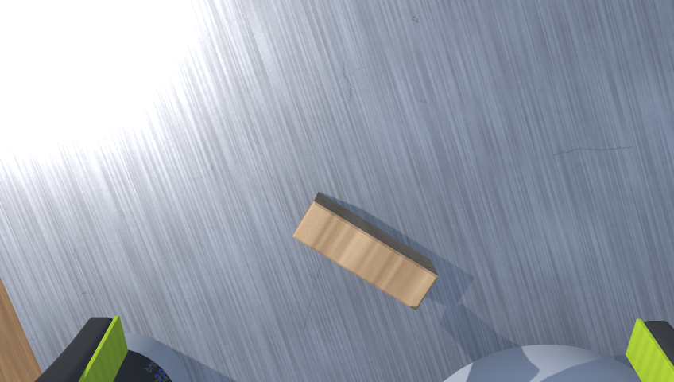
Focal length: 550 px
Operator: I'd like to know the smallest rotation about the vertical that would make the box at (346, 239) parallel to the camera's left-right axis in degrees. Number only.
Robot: 31
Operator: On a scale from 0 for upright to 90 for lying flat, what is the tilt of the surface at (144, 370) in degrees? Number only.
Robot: 0
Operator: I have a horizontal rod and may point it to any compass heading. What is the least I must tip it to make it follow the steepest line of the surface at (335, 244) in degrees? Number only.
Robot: 0
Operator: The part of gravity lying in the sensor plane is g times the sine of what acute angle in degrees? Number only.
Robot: 9
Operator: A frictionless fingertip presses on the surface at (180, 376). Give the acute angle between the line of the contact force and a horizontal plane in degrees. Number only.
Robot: 0
